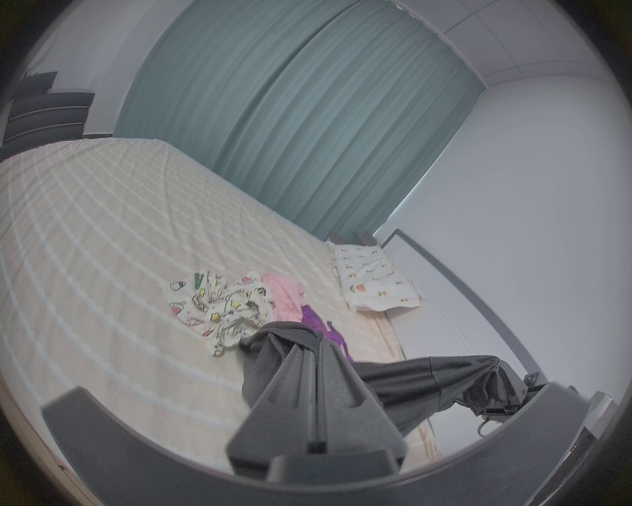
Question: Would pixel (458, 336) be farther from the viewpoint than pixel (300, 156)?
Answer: No.

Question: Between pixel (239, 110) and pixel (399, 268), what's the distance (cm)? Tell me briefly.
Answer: The distance separating pixel (239, 110) and pixel (399, 268) is roughly 178.6 cm.

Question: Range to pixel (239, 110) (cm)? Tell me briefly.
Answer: Relative to the camera, pixel (239, 110) sits at a depth of 112.7 cm.

